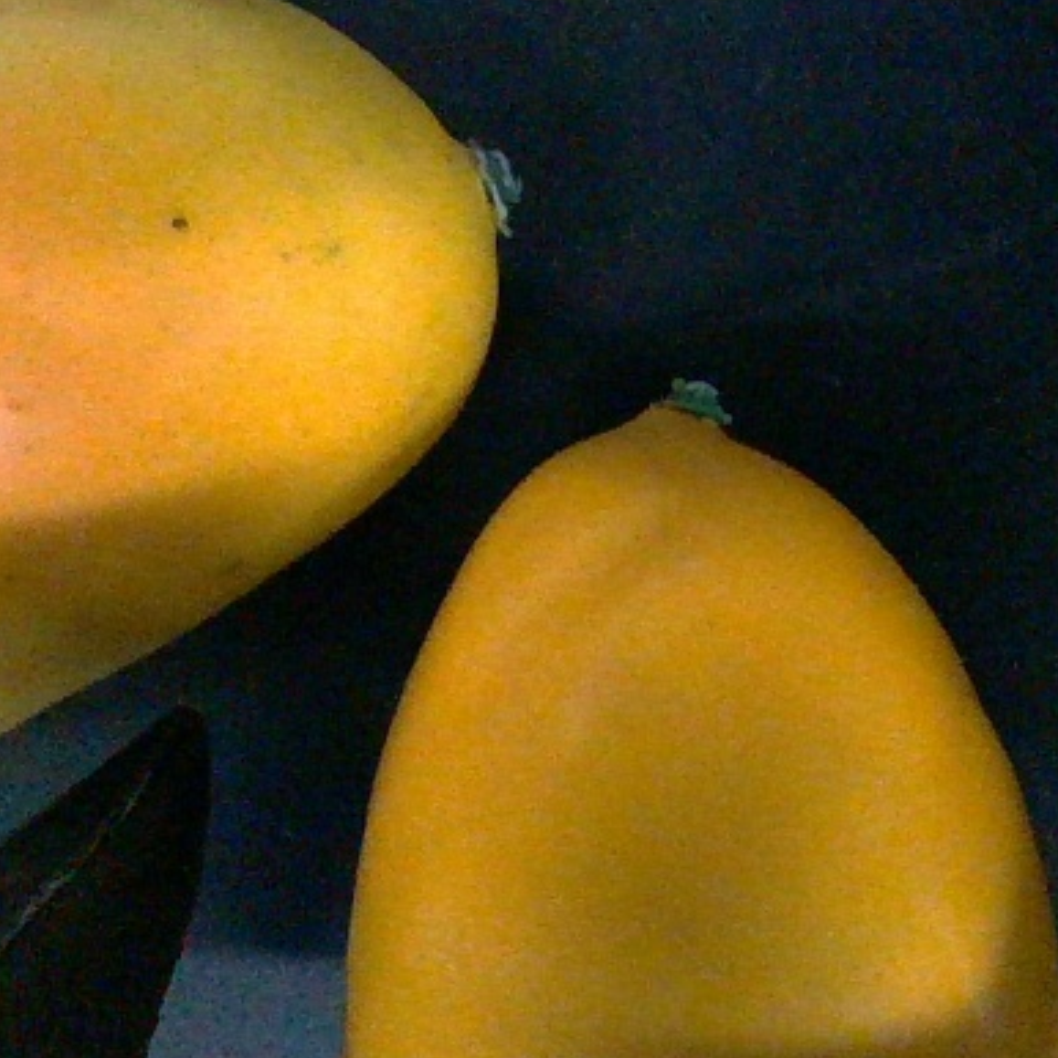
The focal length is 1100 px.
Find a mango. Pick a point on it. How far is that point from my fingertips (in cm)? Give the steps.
Where the fingertips would meet: at (651, 756), depth ≈ 10.0 cm
Mango: at (703, 831), depth ≈ 7.3 cm
Forward = object depth − fingertip depth = 7.3 − 10.0 = -2.7 cm
Right of the fingertips ≈ 0.1 cm
Down from the fingertips ≈ -0.1 cm
Straight-line distance = √(forward² + right² + down²) = √((-2.7)² + 0.1² + (-0.1)²) = 2.7 cm
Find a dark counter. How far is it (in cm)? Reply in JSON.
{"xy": [922, 171], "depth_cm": 12.3}
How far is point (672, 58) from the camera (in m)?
0.124
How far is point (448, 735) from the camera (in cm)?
7.9
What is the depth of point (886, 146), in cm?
12.4
